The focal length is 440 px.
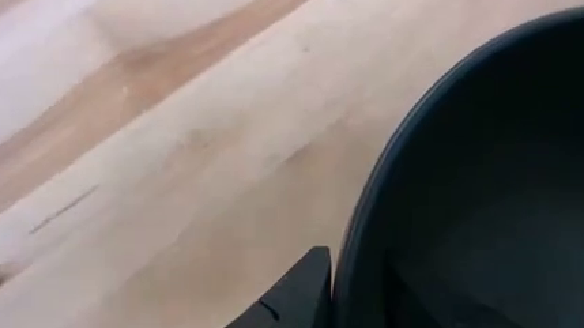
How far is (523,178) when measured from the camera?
12.2 centimetres

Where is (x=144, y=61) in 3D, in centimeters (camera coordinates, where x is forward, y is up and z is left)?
(16.4, 3.6, 5.2)

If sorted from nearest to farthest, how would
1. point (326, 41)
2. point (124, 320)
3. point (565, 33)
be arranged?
1. point (565, 33)
2. point (124, 320)
3. point (326, 41)

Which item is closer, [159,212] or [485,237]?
[485,237]

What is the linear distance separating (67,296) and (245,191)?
0.069 metres

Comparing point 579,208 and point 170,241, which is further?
point 170,241

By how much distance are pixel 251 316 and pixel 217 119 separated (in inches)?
4.08

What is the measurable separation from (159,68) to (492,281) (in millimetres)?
131

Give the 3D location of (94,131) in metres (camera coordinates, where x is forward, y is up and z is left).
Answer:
(0.159, 0.011, 0.068)

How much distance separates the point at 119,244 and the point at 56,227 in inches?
0.84

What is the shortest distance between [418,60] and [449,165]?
2.78 inches

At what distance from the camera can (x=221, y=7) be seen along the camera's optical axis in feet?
0.555

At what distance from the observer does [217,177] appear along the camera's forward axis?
159 millimetres

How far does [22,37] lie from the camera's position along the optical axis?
16.2 cm

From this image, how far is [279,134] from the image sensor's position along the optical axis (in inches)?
6.44

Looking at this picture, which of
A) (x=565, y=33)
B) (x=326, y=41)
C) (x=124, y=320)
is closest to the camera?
(x=565, y=33)

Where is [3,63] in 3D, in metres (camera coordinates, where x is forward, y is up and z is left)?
(0.160, 0.034, 0.099)

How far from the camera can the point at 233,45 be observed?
16.7 centimetres

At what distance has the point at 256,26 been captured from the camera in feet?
0.555

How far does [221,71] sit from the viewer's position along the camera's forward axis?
0.165m

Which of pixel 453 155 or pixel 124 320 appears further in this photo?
pixel 124 320

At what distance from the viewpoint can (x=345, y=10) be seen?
0.567 feet
